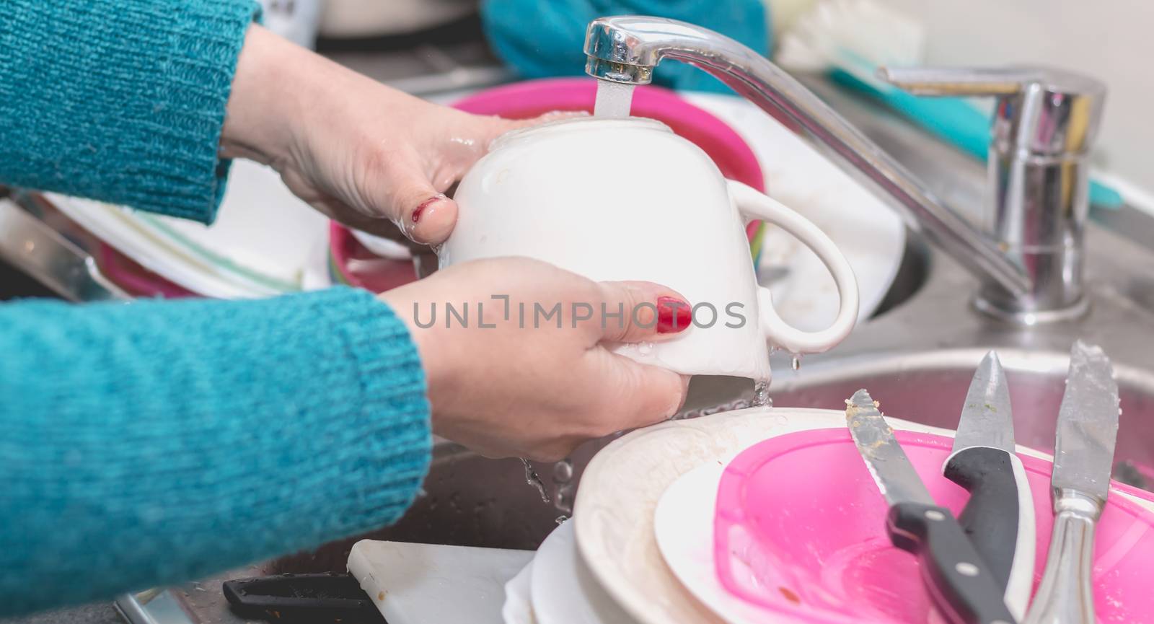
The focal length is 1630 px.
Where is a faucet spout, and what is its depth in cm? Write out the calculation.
Pixel: (800, 115)
Endpoints: (599, 19), (1028, 278)
Apparent span = √((1028 − 599)² + (278 − 19)²) = 501 px
Physical span ≈ 20.4 cm
Depth = focal length × physical span / apparent span = 1630 × 20.4 / 501 = 66.4 cm
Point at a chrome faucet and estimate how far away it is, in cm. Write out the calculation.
Pixel: (1019, 155)
Endpoints: (594, 21), (1084, 223)
Apparent span = √((1084 − 594)² + (223 − 21)²) = 530 px
Physical span ≈ 23.7 cm
Depth = focal length × physical span / apparent span = 1630 × 23.7 / 530 = 72.9 cm
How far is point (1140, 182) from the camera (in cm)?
84.7
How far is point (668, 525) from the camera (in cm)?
50.9
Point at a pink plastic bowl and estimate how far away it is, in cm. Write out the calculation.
Pixel: (551, 102)
Endpoints: (329, 233), (707, 112)
Apparent span = √((707 − 329)² + (233 − 112)²) = 397 px
Physical span ≈ 18.8 cm
Depth = focal length × physical span / apparent span = 1630 × 18.8 / 397 = 77.2 cm
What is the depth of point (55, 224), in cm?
80.3
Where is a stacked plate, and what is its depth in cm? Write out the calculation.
Pixel: (213, 252)
Endpoints: (40, 207), (326, 244)
Apparent span = √((326 − 40)² + (244 − 207)²) = 288 px
Physical span ≈ 14.1 cm
Depth = focal length × physical span / apparent span = 1630 × 14.1 / 288 = 79.8 cm
